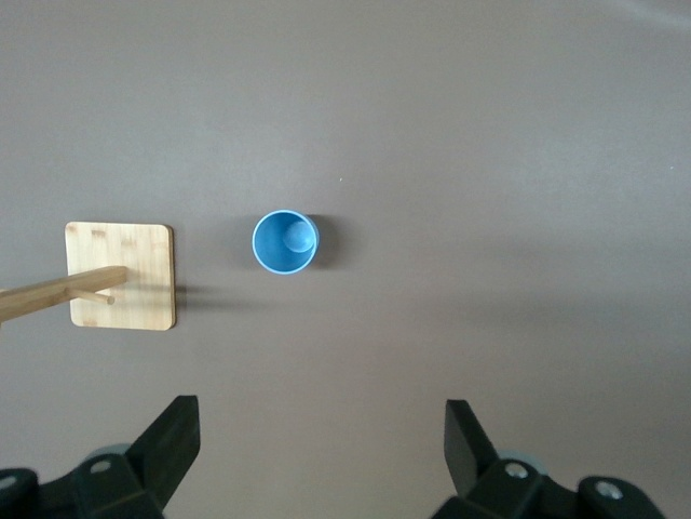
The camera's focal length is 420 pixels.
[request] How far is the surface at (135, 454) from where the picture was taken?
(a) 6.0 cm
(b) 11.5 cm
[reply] (b)
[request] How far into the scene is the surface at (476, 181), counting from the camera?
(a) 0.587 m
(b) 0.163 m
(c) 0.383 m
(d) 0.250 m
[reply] (a)
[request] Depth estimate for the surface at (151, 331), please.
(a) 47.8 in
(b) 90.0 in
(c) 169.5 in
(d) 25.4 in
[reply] (d)
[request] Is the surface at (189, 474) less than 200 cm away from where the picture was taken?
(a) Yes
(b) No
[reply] (a)
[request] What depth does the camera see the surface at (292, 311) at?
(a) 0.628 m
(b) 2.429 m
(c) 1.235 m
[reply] (a)
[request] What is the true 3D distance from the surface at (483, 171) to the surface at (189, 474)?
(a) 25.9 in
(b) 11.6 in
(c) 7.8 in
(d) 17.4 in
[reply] (a)
